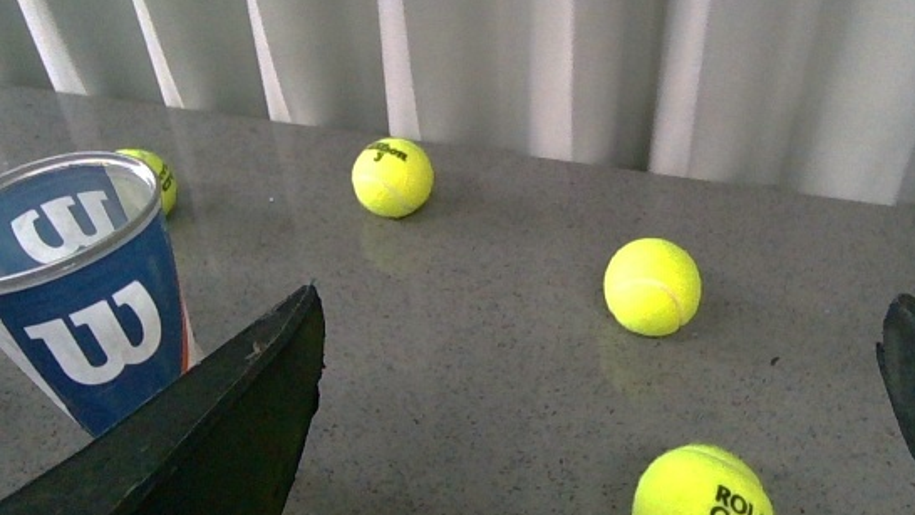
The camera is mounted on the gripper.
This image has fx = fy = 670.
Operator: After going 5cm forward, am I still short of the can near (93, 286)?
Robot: yes
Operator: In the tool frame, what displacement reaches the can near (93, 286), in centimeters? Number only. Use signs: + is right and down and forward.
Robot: (-16.0, 8.1, 9.8)
